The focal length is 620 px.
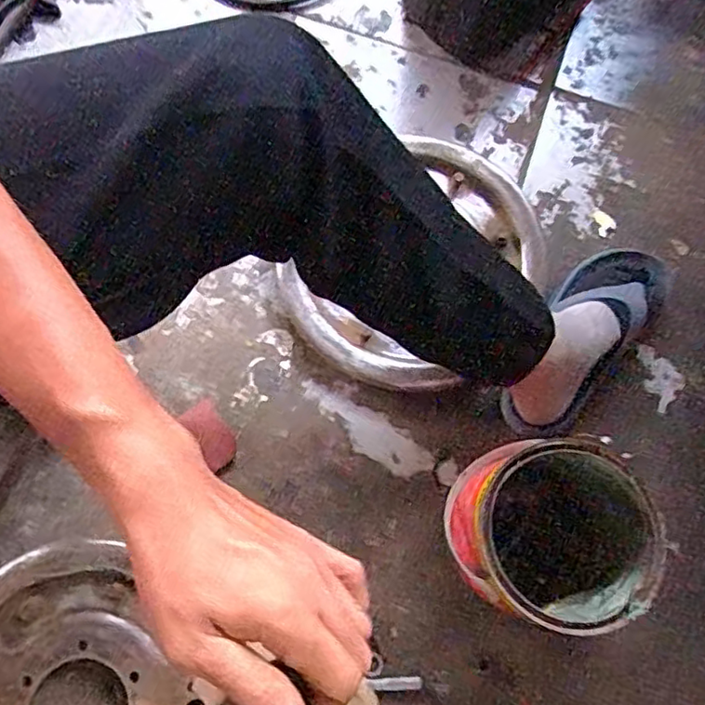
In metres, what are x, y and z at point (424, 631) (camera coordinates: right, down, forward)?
(0.072, 0.280, 0.620)

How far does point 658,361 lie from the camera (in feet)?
2.29

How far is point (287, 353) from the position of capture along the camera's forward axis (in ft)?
2.28

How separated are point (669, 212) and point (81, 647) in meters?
0.79

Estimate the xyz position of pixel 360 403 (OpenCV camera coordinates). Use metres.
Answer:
(0.009, 0.056, 0.686)

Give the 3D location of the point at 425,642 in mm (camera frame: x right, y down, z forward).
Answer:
(73, 288, 616)

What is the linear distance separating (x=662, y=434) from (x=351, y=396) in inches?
13.55

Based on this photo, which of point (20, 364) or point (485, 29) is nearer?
point (20, 364)

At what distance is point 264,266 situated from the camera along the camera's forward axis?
2.340ft

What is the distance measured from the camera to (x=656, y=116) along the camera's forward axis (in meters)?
0.79

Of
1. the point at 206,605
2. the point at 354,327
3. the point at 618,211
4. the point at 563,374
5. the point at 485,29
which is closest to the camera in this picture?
the point at 206,605

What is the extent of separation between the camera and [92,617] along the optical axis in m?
0.59

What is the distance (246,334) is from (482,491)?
1.043 feet

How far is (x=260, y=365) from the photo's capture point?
691mm

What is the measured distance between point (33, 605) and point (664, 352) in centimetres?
70.6

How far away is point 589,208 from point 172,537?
0.66m

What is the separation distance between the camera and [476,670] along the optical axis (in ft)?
1.99

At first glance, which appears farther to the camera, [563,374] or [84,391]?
[563,374]

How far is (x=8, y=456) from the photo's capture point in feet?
2.14

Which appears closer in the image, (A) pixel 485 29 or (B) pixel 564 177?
(B) pixel 564 177

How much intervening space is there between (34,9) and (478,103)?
1.922ft

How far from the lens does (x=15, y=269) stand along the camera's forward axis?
0.896 feet

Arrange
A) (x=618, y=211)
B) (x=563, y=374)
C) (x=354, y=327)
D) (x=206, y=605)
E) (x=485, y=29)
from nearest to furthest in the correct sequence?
(x=206, y=605) → (x=563, y=374) → (x=354, y=327) → (x=618, y=211) → (x=485, y=29)
